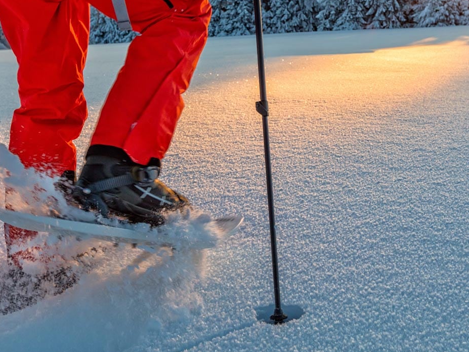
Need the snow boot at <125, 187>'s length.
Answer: 0.29 m.
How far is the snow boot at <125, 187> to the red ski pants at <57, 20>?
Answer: 0.52 m.
